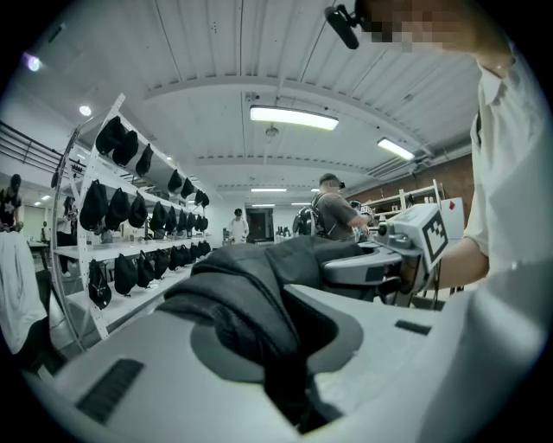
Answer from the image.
Input: Find the distance between the point at <314, 224> and the camera.
Output: approximately 1.09 meters
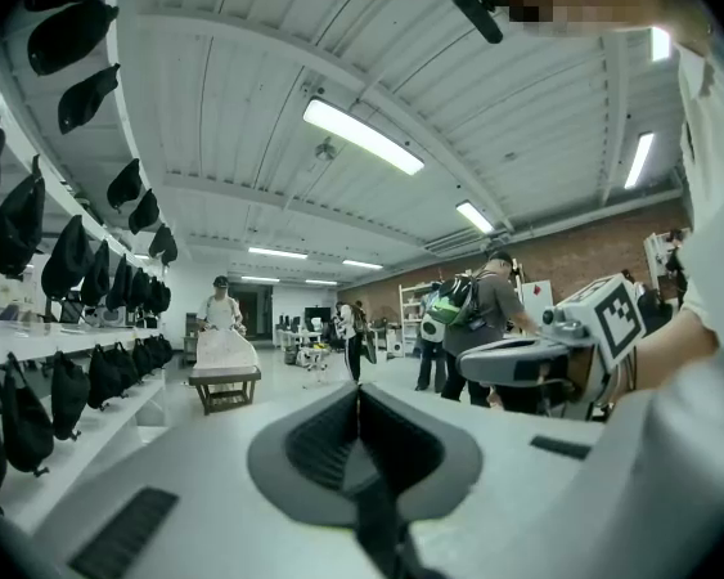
Input: Find the distance between the point at <356, 148> and the camera.
Output: approximately 1.85 meters
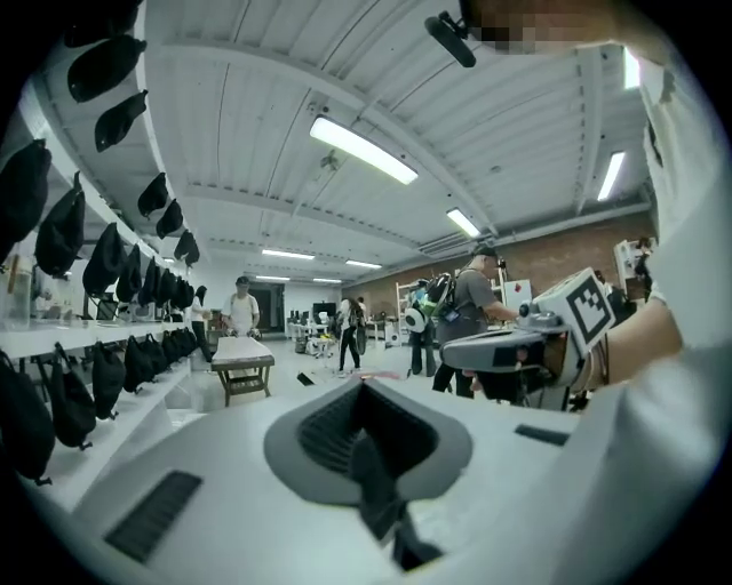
Input: Find the distance between the point at <392, 144> and the camera.
Output: approximately 1.58 meters
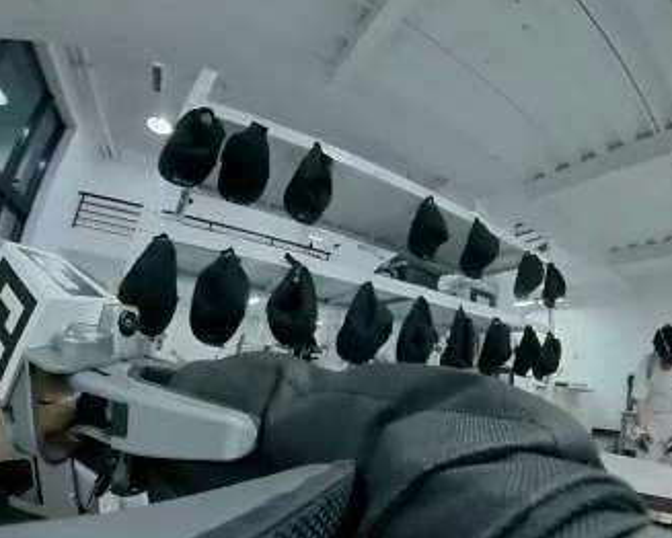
Input: Find the distance between the point at <360, 74> and the camera.
Output: approximately 1.91 meters
